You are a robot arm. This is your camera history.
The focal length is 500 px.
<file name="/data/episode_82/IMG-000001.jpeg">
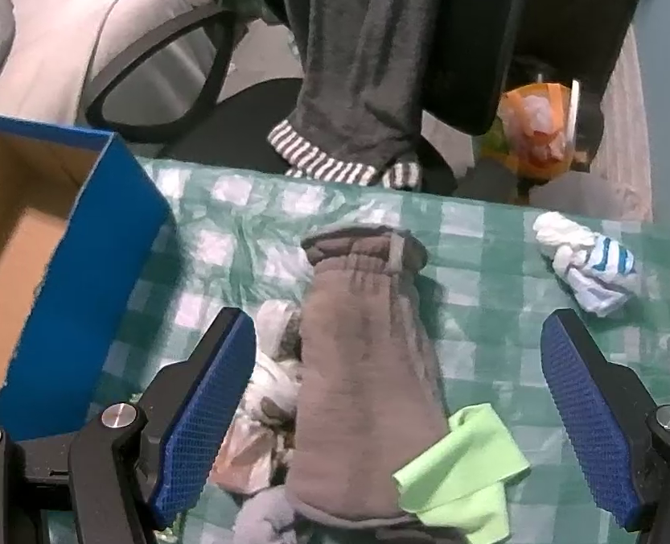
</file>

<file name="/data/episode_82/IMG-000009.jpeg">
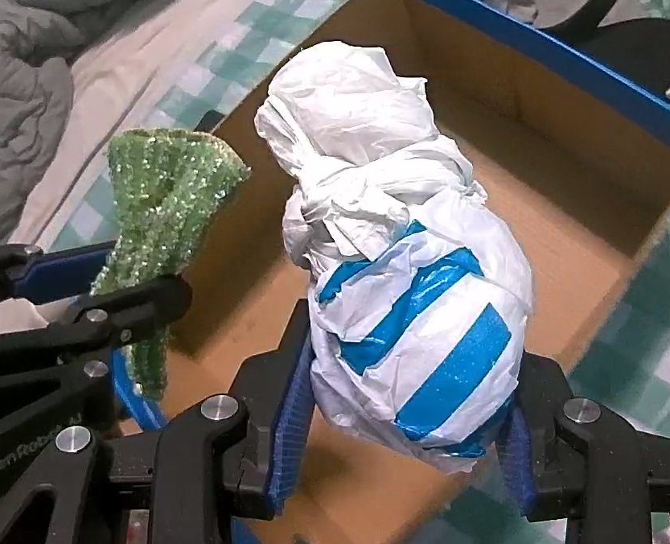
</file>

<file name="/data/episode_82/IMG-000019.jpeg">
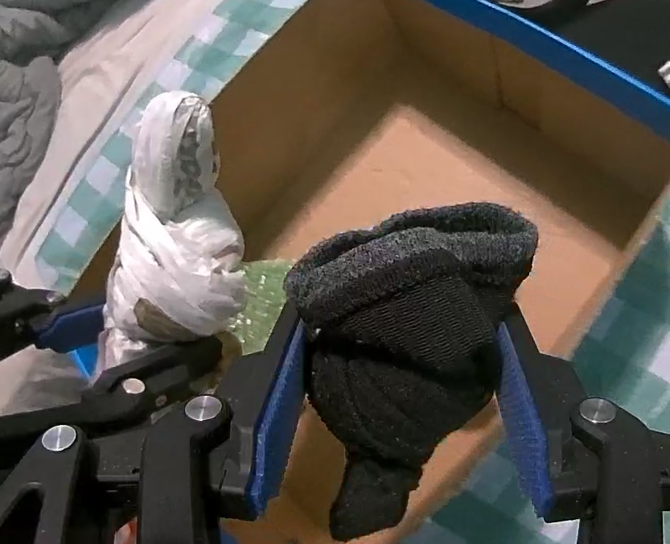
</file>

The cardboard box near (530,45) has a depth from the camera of 21.5 cm.
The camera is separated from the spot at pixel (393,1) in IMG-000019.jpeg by 28.2 cm.
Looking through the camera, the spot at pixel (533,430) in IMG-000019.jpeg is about 7.6 cm away.
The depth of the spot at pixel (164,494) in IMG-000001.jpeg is 7.2 cm.
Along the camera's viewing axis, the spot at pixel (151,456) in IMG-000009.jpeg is 8.0 cm out.
